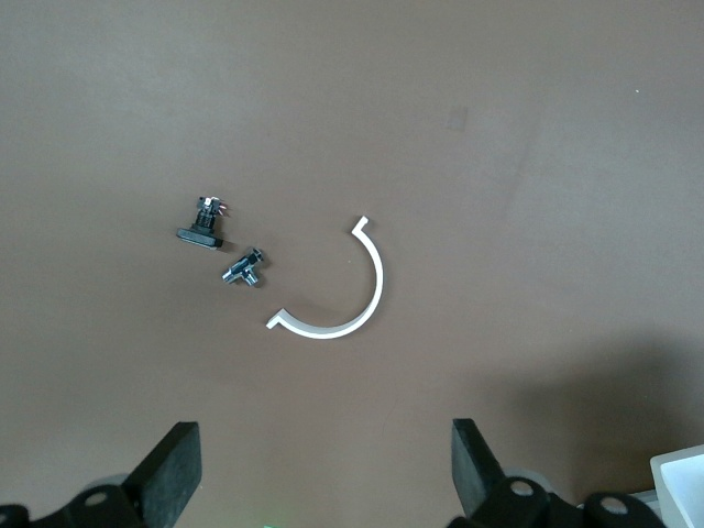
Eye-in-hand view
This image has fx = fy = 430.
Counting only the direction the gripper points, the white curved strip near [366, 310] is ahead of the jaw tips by 39.7 centimetres.
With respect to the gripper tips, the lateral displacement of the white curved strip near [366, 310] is 2.5 centimetres to the right.
